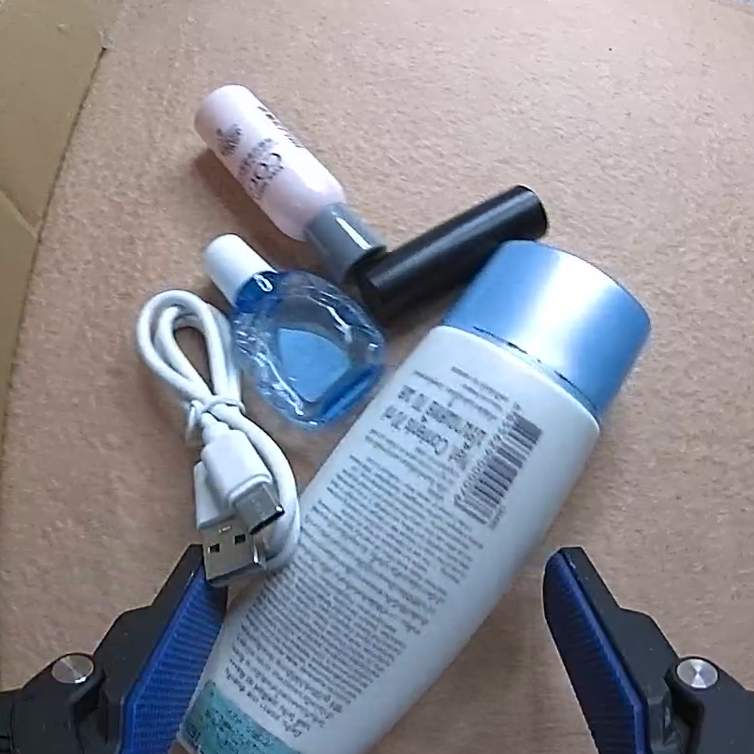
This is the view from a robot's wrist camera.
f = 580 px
After rotating this photo by 360 degrees, is the blue cap located at column 539, row 302 to the right or left of the small blue bottle located at column 310, row 348?
Answer:
right
Leave the leftmost of the two items and take the other. Which one gets taken, the small blue bottle located at column 310, row 348 or the blue cap located at column 539, row 302?
Answer:
the blue cap
